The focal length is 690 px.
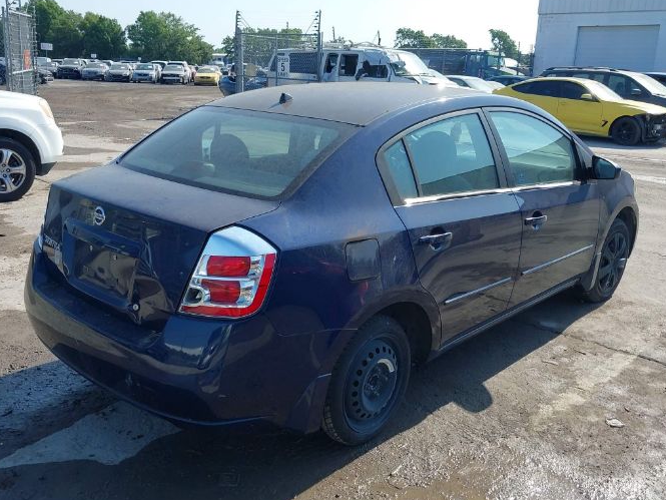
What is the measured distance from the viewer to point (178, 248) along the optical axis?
9.04 feet

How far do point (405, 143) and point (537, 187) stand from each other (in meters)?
1.20

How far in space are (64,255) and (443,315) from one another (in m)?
1.89

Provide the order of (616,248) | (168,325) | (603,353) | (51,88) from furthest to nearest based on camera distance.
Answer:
(51,88) → (616,248) → (603,353) → (168,325)

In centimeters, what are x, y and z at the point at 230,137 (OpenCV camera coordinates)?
(-54, -60, 367)

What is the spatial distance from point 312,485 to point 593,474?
51.6 inches

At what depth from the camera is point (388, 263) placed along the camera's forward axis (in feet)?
10.2

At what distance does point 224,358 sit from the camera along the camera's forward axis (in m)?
2.64

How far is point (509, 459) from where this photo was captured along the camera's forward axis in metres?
3.31

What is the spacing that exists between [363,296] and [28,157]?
6147 mm

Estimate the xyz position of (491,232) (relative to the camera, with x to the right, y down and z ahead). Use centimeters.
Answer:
(86, -9, 378)

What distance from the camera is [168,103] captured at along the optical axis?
2670cm

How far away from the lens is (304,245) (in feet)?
9.23

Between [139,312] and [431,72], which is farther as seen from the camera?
[431,72]

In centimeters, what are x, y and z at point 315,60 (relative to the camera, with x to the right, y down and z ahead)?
(-47, -517, 1891)

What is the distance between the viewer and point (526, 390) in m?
4.01

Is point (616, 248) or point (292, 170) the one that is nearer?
point (292, 170)

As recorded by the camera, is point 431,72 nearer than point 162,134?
No

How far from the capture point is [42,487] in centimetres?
290

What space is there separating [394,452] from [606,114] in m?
14.8

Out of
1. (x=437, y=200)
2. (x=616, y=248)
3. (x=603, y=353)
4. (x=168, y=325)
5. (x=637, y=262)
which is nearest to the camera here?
(x=168, y=325)

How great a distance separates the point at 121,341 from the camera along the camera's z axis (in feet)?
9.26

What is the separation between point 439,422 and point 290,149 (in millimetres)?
1595
